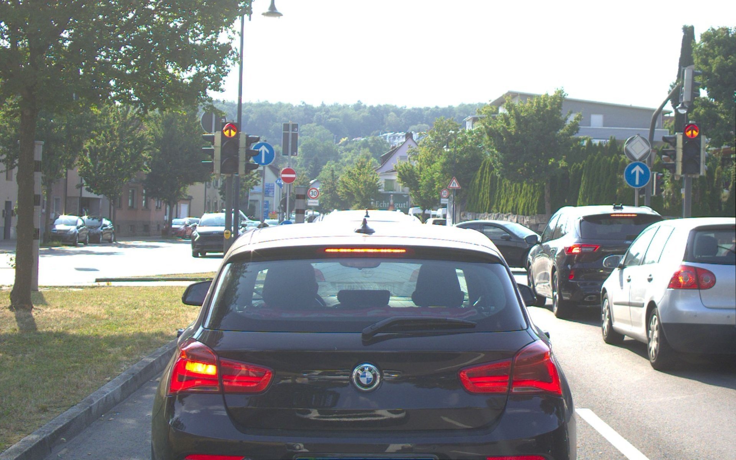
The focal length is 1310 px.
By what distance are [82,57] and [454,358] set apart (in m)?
13.7

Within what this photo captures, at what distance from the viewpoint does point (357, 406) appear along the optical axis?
4.87 metres

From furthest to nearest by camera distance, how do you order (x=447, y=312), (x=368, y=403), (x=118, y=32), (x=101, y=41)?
(x=118, y=32) > (x=101, y=41) > (x=447, y=312) > (x=368, y=403)

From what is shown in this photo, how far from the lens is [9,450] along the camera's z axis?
24.4ft

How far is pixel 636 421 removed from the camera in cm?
963

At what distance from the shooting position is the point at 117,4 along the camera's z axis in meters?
15.5

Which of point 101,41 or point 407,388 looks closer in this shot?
point 407,388

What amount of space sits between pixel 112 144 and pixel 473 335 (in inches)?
2867

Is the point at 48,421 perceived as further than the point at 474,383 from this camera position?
Yes

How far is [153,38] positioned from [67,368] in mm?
5775

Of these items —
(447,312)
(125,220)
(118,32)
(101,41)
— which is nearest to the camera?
(447,312)

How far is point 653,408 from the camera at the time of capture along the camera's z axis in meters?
10.2

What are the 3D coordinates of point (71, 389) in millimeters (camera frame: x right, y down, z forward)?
(-2249, 1249, 10061)

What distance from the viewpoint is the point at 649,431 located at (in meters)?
9.12

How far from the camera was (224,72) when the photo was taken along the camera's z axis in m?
17.7

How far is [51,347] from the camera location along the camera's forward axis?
13.4 metres

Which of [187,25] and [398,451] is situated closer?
[398,451]

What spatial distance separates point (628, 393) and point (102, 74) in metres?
8.24

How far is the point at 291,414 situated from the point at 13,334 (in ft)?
33.6

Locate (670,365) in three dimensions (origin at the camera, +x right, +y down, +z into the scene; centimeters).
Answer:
(287, 131, 1237)

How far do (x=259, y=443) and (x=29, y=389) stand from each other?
18.6 ft

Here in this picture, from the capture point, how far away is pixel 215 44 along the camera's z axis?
16.7 meters

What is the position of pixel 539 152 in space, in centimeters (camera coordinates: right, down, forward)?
(810, -337, 6113)
